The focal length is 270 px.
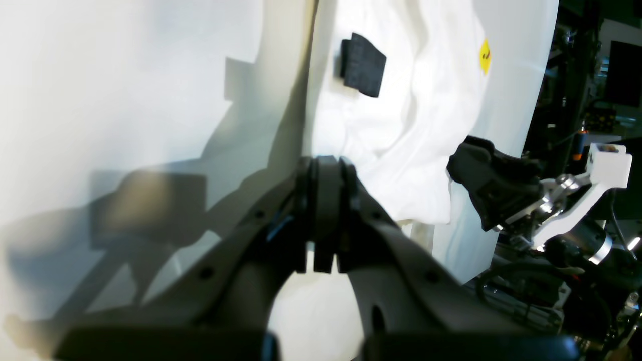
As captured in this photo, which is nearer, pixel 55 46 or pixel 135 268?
pixel 55 46

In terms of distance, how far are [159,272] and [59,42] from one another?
0.358 feet

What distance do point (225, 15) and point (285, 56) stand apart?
3.9 centimetres

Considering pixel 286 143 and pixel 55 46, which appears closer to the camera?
pixel 55 46

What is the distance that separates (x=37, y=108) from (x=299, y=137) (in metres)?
0.123

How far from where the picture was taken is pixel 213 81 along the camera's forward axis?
13.9 centimetres

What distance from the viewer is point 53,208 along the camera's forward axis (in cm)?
10.9

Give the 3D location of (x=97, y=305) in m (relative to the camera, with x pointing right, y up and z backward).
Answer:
(-0.108, -0.058, -0.127)

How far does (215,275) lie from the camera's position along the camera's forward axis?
6.4 centimetres

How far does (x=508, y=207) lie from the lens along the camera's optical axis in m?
0.277

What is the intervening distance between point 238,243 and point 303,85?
0.129 metres

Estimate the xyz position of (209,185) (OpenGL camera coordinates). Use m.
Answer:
(-0.064, -0.001, -0.151)

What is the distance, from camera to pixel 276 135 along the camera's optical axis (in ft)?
0.563

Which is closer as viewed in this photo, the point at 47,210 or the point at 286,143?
the point at 47,210

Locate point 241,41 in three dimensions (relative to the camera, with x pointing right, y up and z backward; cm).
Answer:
(-4.5, 7.5, -14.3)

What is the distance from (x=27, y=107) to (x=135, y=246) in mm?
70

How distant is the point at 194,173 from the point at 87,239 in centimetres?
5.3

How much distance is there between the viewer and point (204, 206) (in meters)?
0.151

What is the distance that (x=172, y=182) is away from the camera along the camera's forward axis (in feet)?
0.449

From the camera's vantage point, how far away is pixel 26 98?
0.096 meters

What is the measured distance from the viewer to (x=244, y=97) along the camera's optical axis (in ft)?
0.498
